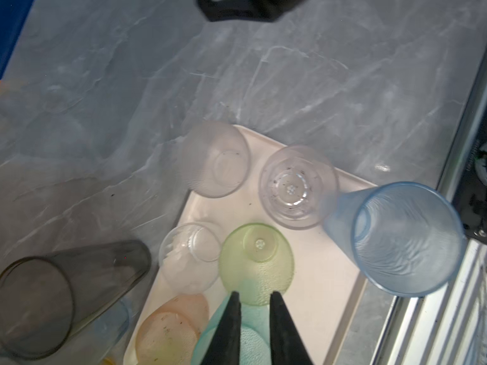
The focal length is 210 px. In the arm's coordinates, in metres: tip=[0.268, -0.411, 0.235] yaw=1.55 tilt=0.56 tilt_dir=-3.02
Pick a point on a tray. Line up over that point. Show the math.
Tray: pixel (323, 294)
Going straight down, the gripper lands at: (264, 248)
Gap right in the image ≈ 0.079 m
Gap up in the image ≈ -0.078 m
Image right, in the arm's axes = (cos(yaw), sin(yaw)) = (cos(1.55), sin(1.55)) = (0.021, 1.000)
Image up, in the arm's axes = (-sin(yaw), cos(yaw)) = (-1.000, 0.021)
Move = gap right × image right + gap up × image up = 0.079 × (0.021, 1.000) + (-0.078) × (-1.000, 0.021) = (0.080, 0.077) m
Target = tip + move = (0.268, -0.411) + (0.080, 0.077) = (0.348, -0.334) m
Distance to move = √(0.080² + 0.077²) = 0.111 m
Lined up to begin with (within 0.02 m)? 0.111 ≥ 0.02, so no
